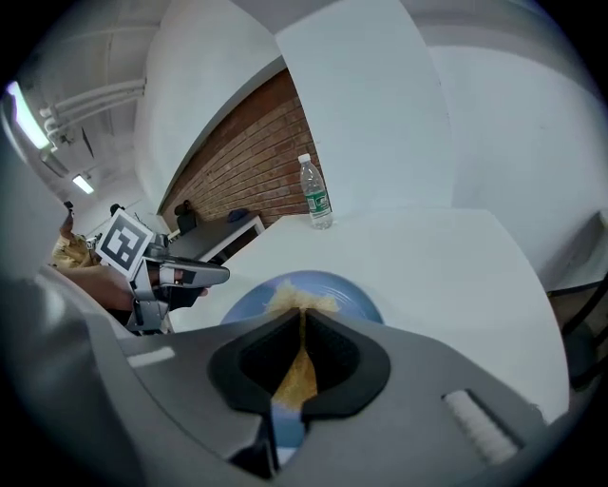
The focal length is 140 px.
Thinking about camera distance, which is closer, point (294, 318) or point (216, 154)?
point (294, 318)

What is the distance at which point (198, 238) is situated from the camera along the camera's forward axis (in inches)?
40.19

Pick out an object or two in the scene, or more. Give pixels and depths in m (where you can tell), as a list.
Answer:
- yellow sponge [296, 366]
- plate [351, 295]: 0.200 m

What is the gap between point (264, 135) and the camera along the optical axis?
68.2 centimetres

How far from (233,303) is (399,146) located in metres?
0.595

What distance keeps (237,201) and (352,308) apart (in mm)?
1178

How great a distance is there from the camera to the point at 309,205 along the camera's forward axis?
16.70 inches

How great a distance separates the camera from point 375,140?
13.57 inches

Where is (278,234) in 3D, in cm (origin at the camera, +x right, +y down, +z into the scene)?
(-9.6, -1.2, 52.8)

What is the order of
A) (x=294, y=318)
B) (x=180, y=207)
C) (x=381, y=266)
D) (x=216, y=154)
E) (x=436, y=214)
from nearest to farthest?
(x=294, y=318)
(x=381, y=266)
(x=436, y=214)
(x=216, y=154)
(x=180, y=207)

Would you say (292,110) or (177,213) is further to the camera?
(177,213)

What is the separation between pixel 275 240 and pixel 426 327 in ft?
1.491

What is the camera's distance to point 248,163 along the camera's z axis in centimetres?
83.9

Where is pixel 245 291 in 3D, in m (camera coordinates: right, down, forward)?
(-0.140, 0.128, 0.315)

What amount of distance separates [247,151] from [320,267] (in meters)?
0.868

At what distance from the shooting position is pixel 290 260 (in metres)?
0.368

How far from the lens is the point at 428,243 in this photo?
25.4 cm

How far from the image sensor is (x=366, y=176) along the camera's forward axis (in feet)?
1.371
